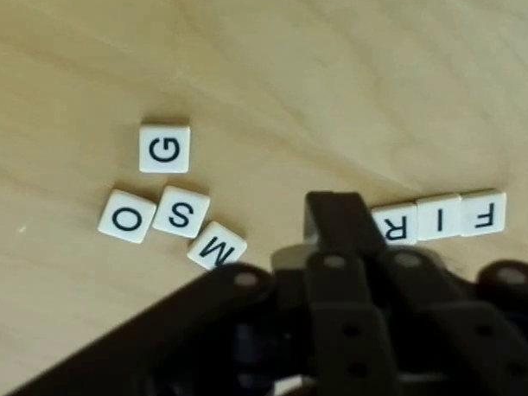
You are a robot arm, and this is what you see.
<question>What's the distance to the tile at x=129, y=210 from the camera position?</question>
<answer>24.6 cm</answer>
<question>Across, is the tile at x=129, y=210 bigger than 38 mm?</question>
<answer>No</answer>
